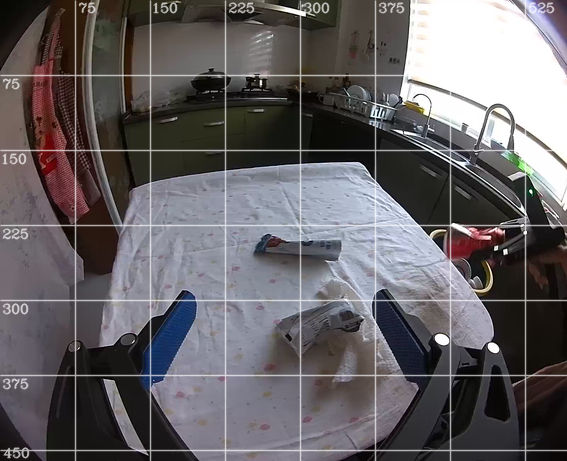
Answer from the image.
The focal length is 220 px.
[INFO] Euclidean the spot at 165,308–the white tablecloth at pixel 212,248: 12 centimeters
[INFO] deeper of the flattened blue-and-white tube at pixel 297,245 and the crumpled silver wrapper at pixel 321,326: the flattened blue-and-white tube
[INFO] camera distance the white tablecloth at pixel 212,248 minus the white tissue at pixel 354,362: 13 centimeters
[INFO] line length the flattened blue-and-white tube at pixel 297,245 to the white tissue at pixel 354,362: 17 centimeters
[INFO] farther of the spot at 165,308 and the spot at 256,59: the spot at 256,59
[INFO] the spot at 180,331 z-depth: 9 centimeters
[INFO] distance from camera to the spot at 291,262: 31 centimeters
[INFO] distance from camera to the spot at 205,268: 29 centimeters
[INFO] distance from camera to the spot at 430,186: 77 centimeters
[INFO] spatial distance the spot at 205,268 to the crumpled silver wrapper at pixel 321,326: 17 centimeters
